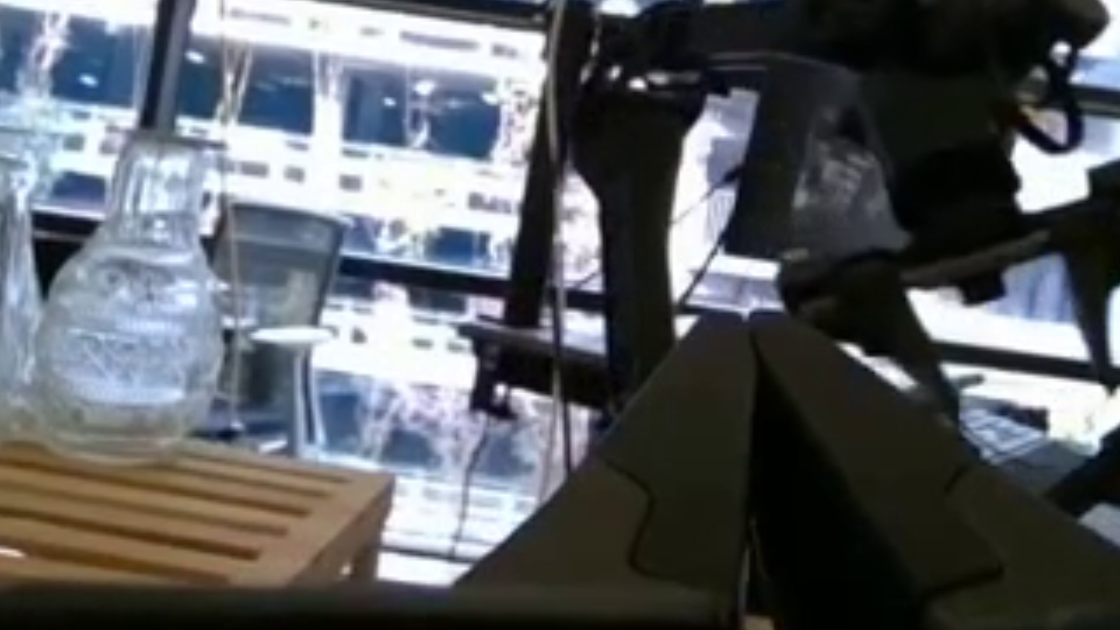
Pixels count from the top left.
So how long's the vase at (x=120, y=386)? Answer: My estimate is 13.0cm.
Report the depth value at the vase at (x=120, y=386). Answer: 44.6cm from the camera.
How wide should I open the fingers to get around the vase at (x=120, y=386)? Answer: Probably around 6.3cm.
